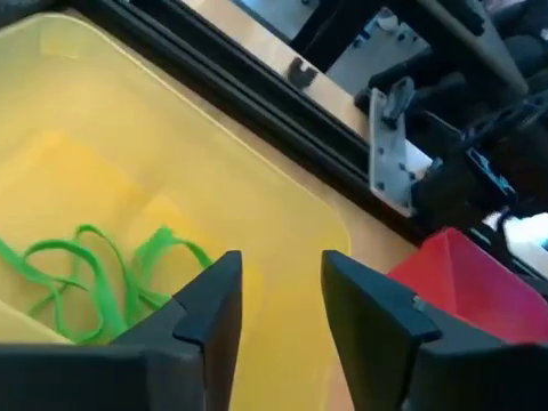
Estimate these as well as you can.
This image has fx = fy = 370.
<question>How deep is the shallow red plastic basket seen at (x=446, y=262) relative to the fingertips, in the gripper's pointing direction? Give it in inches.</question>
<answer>5 inches</answer>
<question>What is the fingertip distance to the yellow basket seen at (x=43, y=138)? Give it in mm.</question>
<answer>169 millimetres</answer>
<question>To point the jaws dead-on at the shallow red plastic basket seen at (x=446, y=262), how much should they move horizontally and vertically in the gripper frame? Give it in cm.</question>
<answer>Right 12 centimetres; down 6 centimetres</answer>
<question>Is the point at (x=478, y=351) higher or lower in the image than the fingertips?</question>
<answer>Lower</answer>
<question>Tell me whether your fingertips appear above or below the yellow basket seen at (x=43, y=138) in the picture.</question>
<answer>Below</answer>
